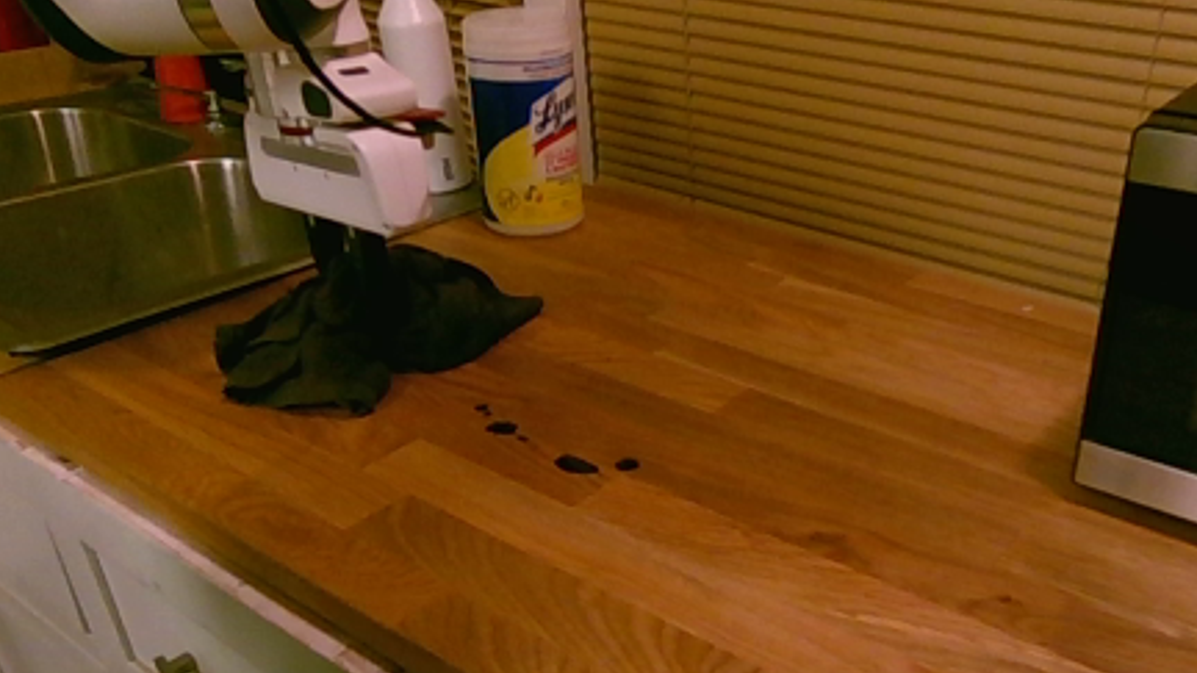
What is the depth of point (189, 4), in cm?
65.1
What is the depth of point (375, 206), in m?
0.758
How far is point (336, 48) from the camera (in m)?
0.760
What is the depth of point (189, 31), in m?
0.667
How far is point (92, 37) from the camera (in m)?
0.672
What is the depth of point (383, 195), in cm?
75.7
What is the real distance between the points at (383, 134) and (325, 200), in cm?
8.8
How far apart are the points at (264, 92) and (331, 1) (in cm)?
10.2
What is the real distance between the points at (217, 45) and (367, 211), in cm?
13.8
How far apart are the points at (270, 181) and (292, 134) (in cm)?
8.8
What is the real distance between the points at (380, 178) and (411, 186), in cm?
2.4
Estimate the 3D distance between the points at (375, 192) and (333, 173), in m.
0.057
